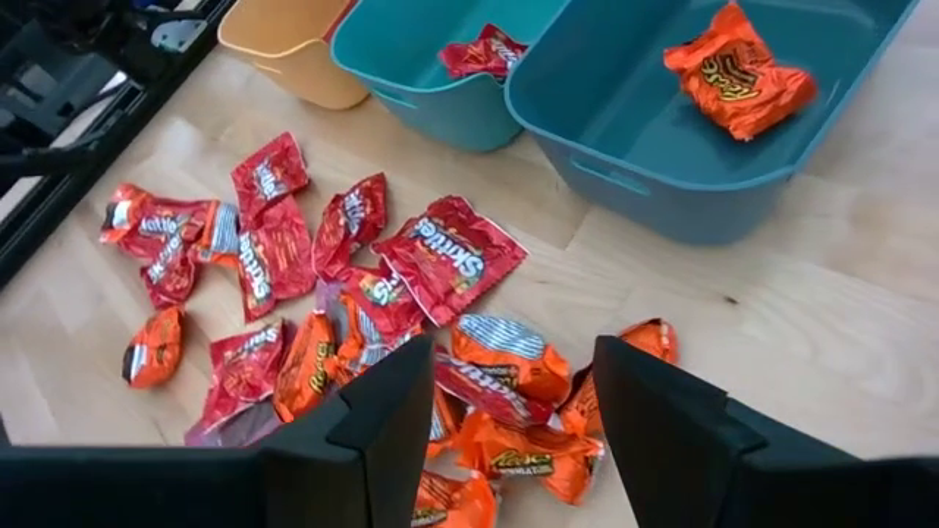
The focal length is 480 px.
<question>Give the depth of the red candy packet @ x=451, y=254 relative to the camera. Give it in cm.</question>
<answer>29.5 cm</answer>
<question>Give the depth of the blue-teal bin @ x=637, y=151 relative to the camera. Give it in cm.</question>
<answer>29.0 cm</answer>
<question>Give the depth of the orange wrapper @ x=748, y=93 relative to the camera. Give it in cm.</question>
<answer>25.7 cm</answer>
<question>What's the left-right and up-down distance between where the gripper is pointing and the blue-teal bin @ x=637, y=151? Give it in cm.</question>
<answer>right: 9.0 cm and up: 2.0 cm</answer>
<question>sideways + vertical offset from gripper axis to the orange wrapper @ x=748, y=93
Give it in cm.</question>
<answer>right: 14.1 cm and up: 5.4 cm</answer>
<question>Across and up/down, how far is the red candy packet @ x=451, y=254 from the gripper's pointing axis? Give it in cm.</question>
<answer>left: 2.4 cm and down: 4.1 cm</answer>
